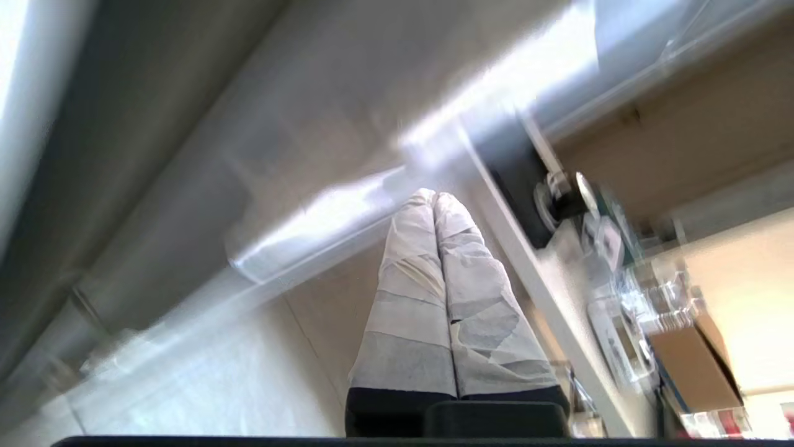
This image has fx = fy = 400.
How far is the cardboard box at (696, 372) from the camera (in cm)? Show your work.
True span ≈ 19.9 cm
Opposite edges: (682, 329), (709, 410)
Span in pixels = √((709 − 682)² + (410 − 329)²) = 85 px
Distance = focal length × true span / span in pixels = 400 × 19.9 / 85 = 93.6 cm
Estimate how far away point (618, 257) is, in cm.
91.9
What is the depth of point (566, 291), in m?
0.782
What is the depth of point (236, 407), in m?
1.042
